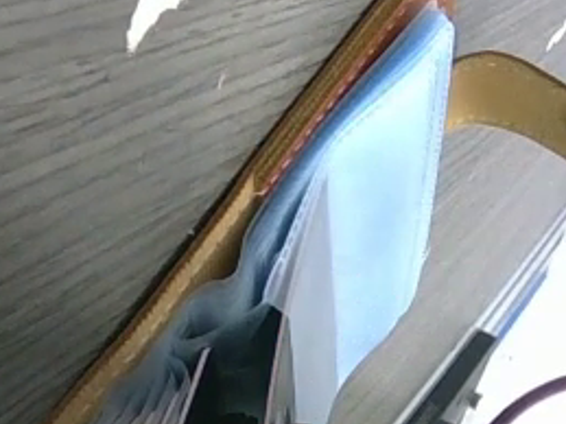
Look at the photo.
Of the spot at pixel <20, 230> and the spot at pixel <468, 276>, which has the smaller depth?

spot at pixel <20, 230>

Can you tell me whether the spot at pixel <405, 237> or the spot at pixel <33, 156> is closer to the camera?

spot at pixel <33, 156>

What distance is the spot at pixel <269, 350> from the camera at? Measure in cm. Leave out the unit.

14.0

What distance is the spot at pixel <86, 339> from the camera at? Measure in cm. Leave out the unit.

11.0

